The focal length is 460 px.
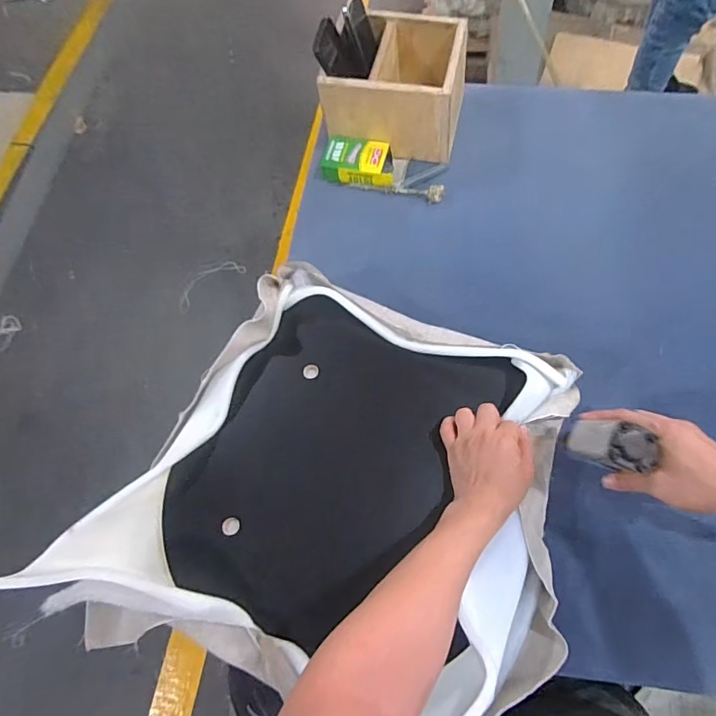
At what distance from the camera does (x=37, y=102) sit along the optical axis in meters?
2.366

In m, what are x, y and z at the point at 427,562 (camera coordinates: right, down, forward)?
(0.067, 0.193, 0.416)

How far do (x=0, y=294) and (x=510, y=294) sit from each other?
1894 mm

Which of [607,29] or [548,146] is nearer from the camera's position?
[548,146]

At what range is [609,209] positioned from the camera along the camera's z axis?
2.565 ft

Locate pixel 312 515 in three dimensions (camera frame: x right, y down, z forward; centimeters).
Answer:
(-5.4, 19.7, 56.4)

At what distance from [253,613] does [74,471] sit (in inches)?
50.86

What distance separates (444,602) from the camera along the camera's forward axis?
1.302 feet

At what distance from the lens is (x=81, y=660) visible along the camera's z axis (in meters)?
1.317

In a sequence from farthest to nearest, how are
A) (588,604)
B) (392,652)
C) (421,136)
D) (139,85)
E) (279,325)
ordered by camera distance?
(139,85)
(421,136)
(279,325)
(588,604)
(392,652)

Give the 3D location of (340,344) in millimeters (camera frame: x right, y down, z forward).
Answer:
(-21, -15, 643)

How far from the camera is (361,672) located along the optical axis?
0.328 meters

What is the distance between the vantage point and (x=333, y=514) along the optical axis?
0.559 m

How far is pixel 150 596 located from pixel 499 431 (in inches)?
16.67

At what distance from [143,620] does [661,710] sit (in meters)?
1.226

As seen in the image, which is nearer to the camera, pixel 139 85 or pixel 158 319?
pixel 158 319

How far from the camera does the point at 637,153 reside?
824 millimetres

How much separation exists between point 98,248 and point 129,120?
0.696 m

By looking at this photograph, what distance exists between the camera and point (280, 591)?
52.7 cm

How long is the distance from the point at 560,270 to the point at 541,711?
60.3cm

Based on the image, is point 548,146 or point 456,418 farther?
point 548,146

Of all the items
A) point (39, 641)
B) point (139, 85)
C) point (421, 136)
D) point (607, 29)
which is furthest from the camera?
point (139, 85)

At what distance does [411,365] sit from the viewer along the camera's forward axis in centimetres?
61.0
